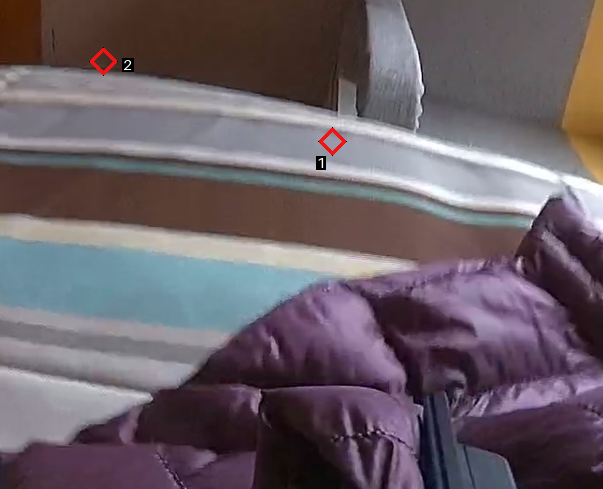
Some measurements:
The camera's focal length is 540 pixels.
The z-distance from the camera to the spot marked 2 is 55in.
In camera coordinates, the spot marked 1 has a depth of 13in.
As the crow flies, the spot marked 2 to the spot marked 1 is 50in.
